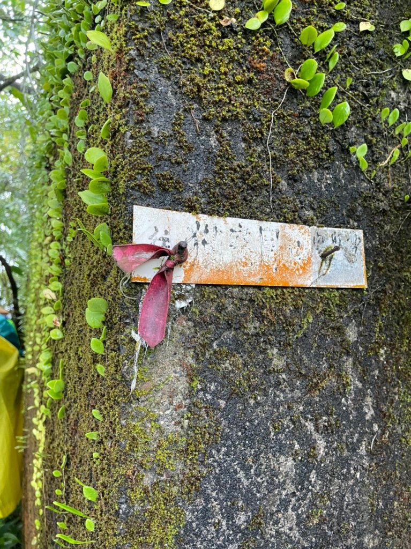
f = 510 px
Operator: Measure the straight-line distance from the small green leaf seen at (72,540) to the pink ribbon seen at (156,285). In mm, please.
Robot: about 199 millimeters
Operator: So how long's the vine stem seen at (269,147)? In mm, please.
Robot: about 100 millimeters
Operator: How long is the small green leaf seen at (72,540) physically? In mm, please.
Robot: about 28 millimeters
